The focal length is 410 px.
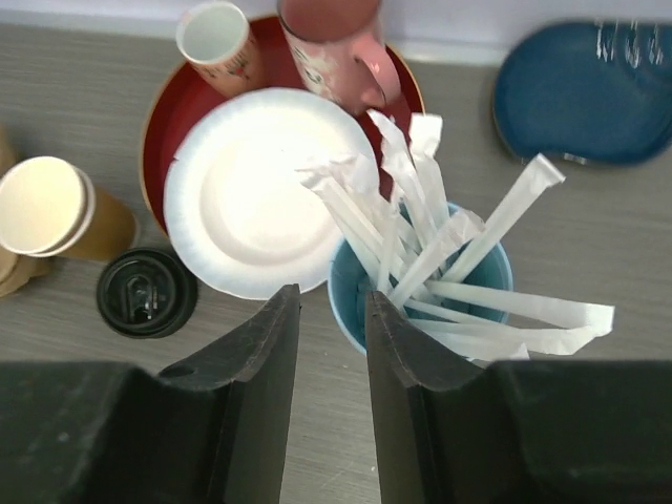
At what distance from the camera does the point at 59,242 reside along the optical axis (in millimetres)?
343

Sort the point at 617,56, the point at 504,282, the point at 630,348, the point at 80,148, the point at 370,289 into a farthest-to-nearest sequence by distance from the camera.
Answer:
the point at 80,148
the point at 617,56
the point at 630,348
the point at 370,289
the point at 504,282

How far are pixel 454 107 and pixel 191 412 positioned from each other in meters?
0.44

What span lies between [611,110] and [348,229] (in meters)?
0.32

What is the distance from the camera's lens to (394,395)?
73 millimetres

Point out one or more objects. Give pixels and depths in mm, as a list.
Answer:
- red plate (169,117): 466 mm
- white paper plate (264,201): 417 mm
- open tan cup (53,210): 348 mm
- light-blue straw cup (357,285): 279 mm
- loose black lid (148,293): 385 mm
- dark blue dish (588,95): 394 mm

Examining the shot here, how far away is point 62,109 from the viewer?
50.0 centimetres

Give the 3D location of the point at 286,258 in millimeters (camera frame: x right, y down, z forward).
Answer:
(-49, 7, 389)

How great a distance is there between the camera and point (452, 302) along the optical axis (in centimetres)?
27.6

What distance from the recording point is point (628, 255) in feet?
1.21

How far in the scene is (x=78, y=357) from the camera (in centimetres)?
42.6

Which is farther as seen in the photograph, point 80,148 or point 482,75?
point 80,148

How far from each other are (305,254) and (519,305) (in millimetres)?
214

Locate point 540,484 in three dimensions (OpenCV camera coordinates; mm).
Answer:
(15, 17, 29)

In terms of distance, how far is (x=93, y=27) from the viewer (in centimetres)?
52.4

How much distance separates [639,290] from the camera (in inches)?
14.24

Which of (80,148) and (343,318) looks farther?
(80,148)

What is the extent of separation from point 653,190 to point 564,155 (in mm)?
90
